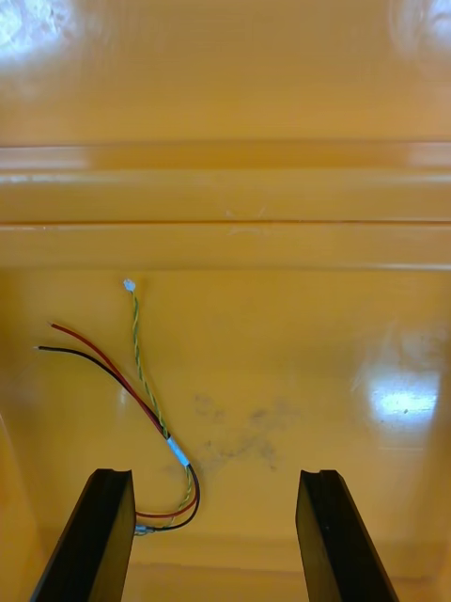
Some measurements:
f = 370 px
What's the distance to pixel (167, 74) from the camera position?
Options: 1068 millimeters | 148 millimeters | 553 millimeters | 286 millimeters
148 millimeters
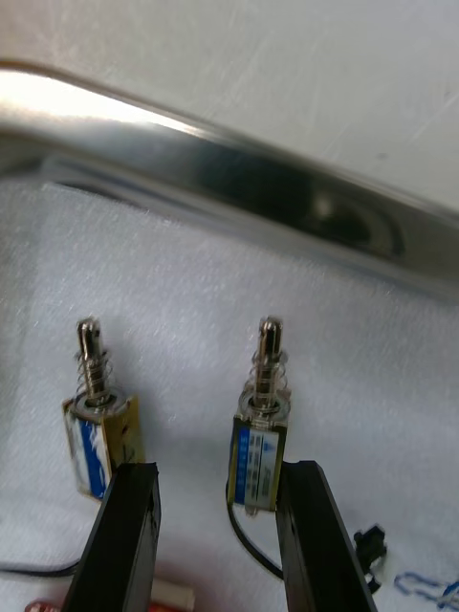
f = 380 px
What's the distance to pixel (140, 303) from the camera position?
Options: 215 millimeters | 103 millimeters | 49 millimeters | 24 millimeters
103 millimeters
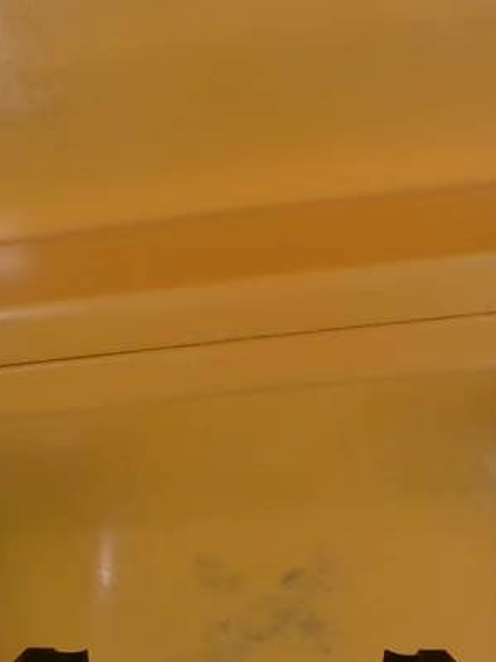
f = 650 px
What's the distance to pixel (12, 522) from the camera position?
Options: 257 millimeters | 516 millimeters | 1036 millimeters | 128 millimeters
257 millimeters
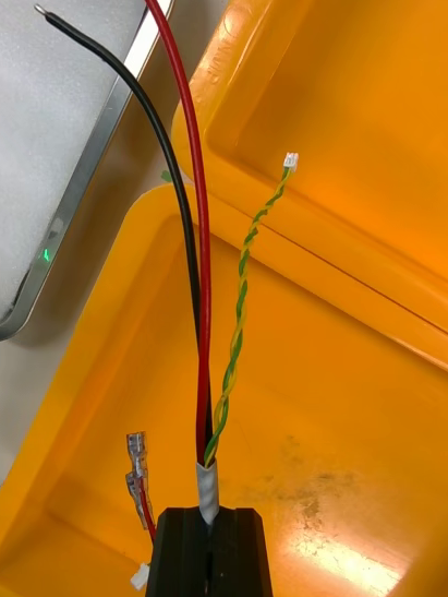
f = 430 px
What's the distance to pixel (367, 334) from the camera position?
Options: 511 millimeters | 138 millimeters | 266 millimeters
266 millimeters
